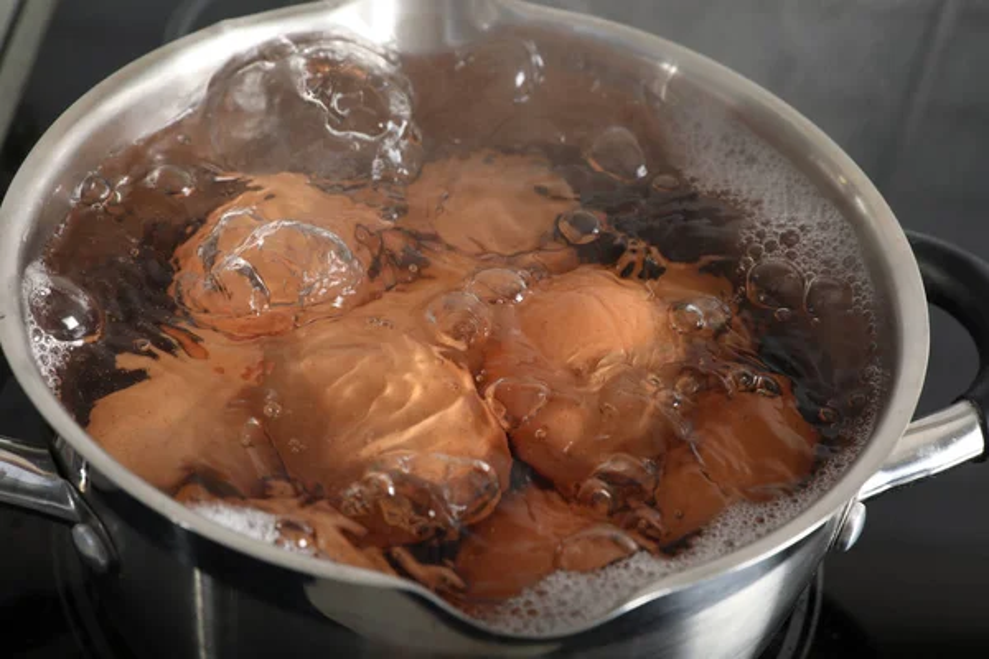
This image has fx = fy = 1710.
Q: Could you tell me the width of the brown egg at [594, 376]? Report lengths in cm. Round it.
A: 4 centimetres
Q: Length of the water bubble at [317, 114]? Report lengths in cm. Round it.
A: 5 centimetres
